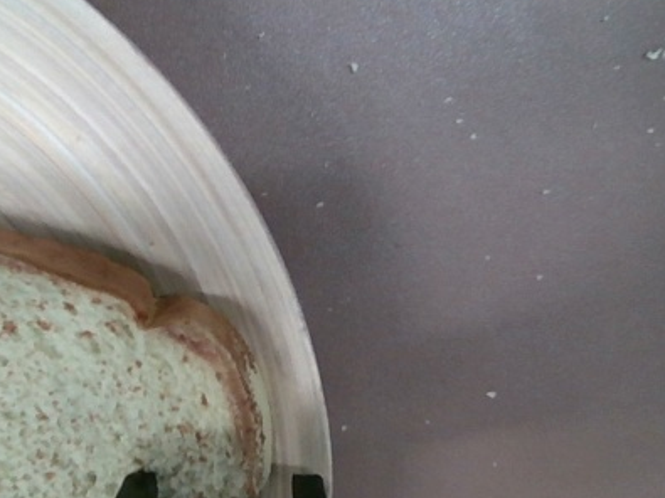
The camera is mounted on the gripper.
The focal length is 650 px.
which of point [581, 340] and point [59, 128] does the camera see from farther away
Reply in plain English.
Point [581, 340] lies farther out.
which of point [586, 431] and point [122, 15] does the camera see from farther away
Reply in plain English.
Point [586, 431] lies farther out.
which of point [63, 118] and point [329, 56] does the camera see from farther away
Reply in plain English.
Point [329, 56] lies farther out.
Straight-line distance, point [586, 431] to point [63, 118] (inches)? Reply in plain English.
Estimated: 7.0 inches.
From the camera, how far is point [297, 386] (inches)? Reply in plain English.
It's about 6.0 inches away.
